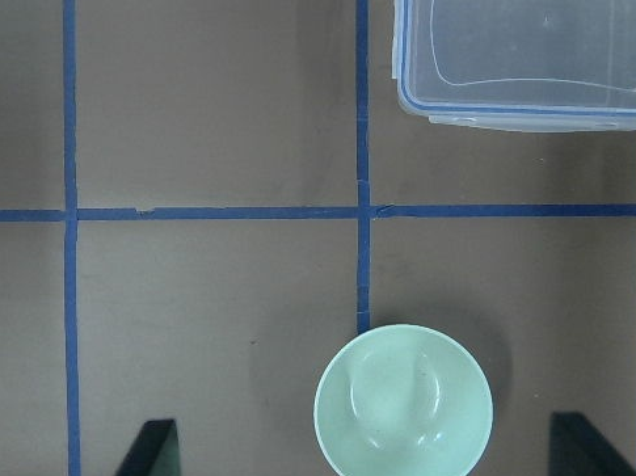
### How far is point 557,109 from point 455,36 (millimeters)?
87

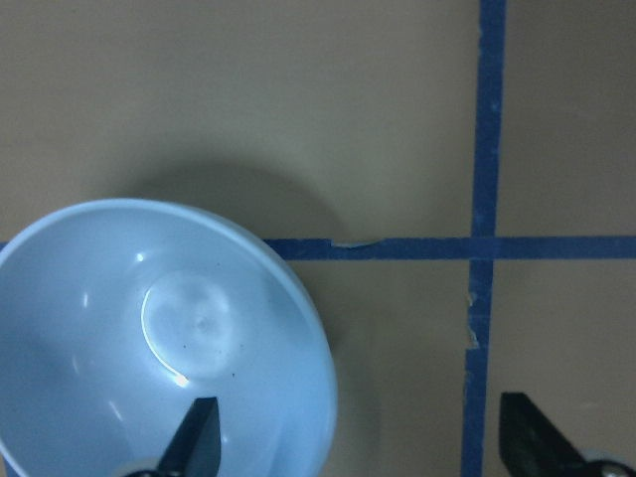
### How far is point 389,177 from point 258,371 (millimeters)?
101

